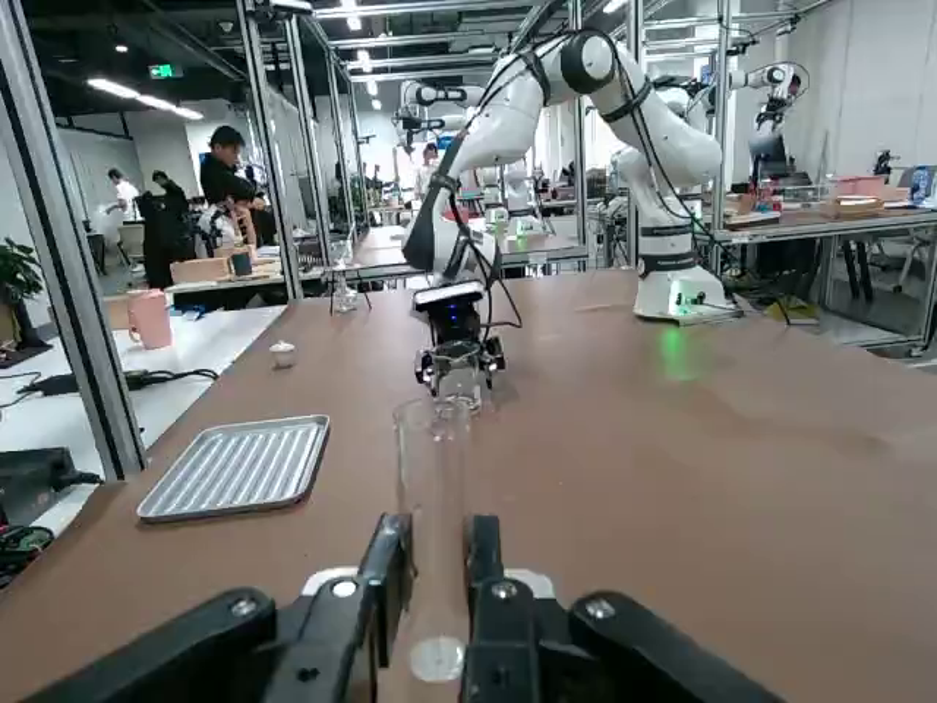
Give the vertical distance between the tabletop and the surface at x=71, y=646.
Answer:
Approximately 0.000 m.
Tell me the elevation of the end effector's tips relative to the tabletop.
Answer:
Approximately 0.249 m.
